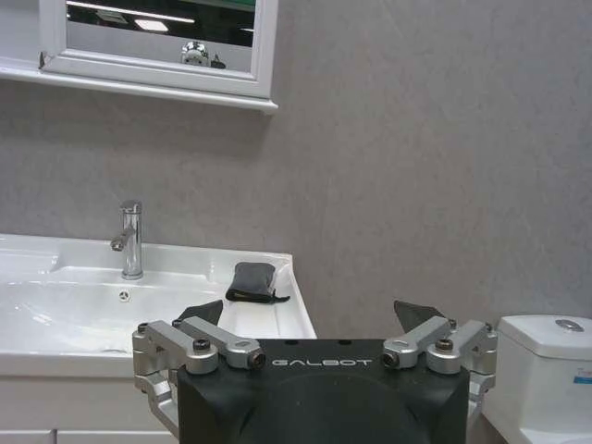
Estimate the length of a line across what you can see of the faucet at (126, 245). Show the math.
True size ≈ 20.0 cm
Endpoints: (125, 201), (127, 279)
Apparent size = √((127 - 125)² + (279 - 201)²) = 78 px
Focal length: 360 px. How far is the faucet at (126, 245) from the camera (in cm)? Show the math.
Distance = focal length · true size / apparent size = 360 · 20.0 / 78 = 92.3 cm
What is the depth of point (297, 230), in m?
1.025
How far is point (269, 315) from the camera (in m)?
0.774
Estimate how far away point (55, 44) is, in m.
0.750
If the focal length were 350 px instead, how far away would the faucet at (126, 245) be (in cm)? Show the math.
Distance = focal length · true size / apparent size = 350 · 20.0 / 78 = 89.7 cm
